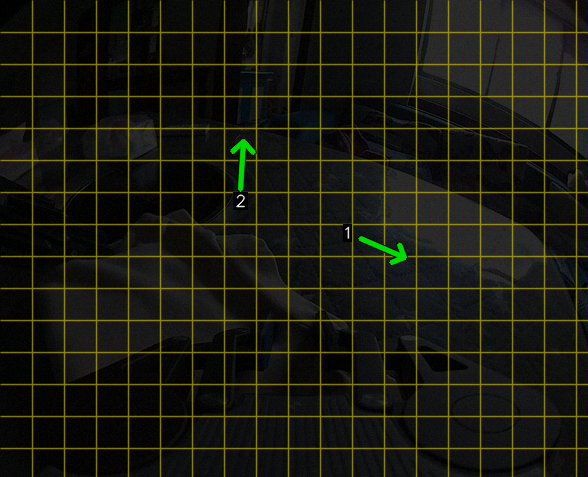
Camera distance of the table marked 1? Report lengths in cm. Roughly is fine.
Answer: 27 cm
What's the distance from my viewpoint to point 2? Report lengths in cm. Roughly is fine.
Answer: 50 cm
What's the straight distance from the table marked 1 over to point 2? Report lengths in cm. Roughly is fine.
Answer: 38 cm
